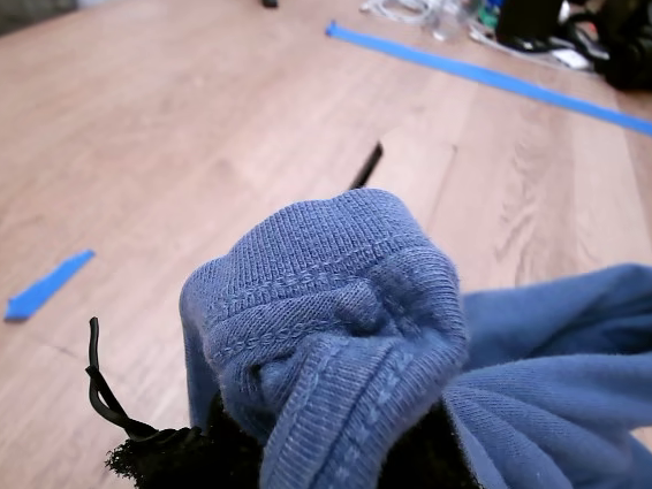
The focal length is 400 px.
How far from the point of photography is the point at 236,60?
1.798 ft

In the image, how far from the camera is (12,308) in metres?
0.261

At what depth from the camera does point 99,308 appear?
268 millimetres

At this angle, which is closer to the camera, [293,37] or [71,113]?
[71,113]

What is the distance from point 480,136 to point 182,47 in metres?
0.415

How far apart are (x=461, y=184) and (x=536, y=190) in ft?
0.265

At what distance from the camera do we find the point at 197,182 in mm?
367

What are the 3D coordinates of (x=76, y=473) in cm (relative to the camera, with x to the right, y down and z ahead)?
(-12.7, 11.7, 20.4)

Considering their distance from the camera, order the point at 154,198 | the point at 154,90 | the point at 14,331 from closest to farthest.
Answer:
the point at 14,331, the point at 154,198, the point at 154,90

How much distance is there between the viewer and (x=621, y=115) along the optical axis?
0.558 m

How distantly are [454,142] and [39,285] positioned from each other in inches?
16.38

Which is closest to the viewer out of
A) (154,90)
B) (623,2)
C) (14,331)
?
(14,331)

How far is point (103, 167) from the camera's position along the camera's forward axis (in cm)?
36.7

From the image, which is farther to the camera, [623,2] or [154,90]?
[623,2]

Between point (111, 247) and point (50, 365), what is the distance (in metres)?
0.095

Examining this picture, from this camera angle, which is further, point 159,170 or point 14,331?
point 159,170

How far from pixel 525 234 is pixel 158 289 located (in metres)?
0.315

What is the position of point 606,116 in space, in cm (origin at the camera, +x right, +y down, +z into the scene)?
(38.6, -17.6, 55.0)

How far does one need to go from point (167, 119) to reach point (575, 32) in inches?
28.59

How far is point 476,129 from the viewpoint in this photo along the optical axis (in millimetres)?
488

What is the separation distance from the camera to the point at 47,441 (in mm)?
212

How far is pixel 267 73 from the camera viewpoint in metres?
0.533

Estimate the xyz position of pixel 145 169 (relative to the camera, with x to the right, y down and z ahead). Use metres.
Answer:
(-0.165, -0.068, 0.371)
